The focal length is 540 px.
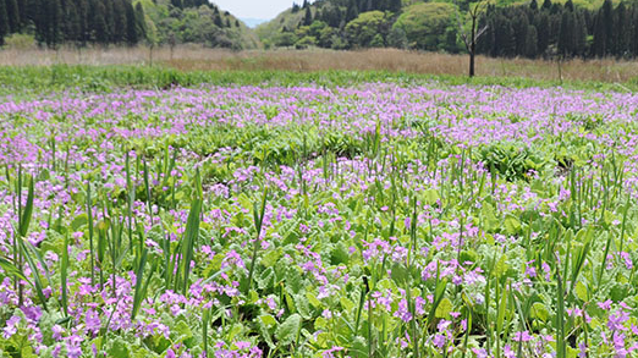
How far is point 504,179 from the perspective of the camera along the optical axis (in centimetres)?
526

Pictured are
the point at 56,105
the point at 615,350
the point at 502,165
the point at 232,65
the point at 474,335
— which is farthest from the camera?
the point at 232,65

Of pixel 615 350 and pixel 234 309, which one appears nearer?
pixel 615 350

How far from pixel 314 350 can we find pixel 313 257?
0.76 m

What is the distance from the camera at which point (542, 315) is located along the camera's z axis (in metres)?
2.39

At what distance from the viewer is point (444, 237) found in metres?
3.23

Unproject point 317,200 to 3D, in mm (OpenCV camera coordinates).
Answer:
(1, 174, 4334)

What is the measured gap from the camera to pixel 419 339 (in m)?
2.35

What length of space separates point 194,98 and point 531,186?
9.42m

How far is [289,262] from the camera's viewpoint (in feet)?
10.2

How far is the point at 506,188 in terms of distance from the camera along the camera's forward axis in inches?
182

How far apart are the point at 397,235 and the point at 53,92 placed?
501 inches

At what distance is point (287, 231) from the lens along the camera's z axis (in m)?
3.54

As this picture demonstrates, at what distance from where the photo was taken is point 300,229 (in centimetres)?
359

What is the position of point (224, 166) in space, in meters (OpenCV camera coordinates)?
(-0.95, -0.13, 5.79)

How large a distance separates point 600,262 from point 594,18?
76.1 metres

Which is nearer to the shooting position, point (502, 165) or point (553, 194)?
point (553, 194)

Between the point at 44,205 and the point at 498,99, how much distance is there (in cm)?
1112

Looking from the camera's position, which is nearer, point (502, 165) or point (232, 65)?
point (502, 165)

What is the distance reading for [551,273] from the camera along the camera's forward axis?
271 centimetres

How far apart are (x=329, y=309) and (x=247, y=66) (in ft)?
89.0

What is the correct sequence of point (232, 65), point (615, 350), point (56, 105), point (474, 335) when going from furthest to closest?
point (232, 65) > point (56, 105) > point (474, 335) > point (615, 350)

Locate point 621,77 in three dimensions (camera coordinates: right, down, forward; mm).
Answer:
(14218, -4779, 23627)
